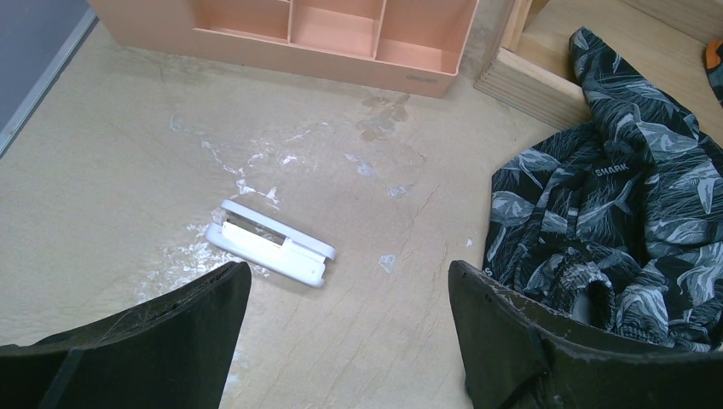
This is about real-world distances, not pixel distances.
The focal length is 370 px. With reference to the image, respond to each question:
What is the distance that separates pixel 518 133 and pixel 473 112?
0.182 ft

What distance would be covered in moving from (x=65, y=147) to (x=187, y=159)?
0.331ft

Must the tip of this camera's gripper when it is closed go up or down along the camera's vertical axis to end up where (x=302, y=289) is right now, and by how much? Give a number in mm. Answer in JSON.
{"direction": "down", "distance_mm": 46}

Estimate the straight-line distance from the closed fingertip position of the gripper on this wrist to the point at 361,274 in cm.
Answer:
18.9

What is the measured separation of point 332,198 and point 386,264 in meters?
0.08

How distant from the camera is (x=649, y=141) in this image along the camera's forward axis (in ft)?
1.09

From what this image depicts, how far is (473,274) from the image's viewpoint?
120mm

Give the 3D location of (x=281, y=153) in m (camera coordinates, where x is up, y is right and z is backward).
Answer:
(0.051, -0.081, -0.347)

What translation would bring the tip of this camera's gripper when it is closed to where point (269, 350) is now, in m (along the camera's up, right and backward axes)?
(-0.094, -0.074, -0.157)

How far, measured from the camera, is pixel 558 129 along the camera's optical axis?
0.41 meters

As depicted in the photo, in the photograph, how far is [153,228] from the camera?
12.26 inches

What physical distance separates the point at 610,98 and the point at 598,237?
0.13m

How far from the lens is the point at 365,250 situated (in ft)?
1.11

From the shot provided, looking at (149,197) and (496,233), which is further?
(496,233)

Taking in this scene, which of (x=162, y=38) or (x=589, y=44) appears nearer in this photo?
(x=162, y=38)

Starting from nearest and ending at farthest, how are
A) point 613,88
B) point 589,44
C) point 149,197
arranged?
point 149,197
point 613,88
point 589,44

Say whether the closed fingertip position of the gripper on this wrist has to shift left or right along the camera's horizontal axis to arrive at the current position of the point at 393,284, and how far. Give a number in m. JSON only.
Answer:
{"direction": "right", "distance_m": 0.032}

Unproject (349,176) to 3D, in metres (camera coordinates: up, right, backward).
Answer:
(0.030, -0.017, -0.353)

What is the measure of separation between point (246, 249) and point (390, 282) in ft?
0.43

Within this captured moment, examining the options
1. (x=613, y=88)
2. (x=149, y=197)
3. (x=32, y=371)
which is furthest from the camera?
(x=613, y=88)

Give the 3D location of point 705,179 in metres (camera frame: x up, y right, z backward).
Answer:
(0.026, 0.306, -0.328)

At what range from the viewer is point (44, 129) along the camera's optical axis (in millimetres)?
315

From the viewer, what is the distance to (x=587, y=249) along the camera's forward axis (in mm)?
327

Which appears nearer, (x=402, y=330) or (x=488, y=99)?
(x=402, y=330)

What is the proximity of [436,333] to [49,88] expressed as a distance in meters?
0.41

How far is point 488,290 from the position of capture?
0.10 metres

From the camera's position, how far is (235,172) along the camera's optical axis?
0.34 m
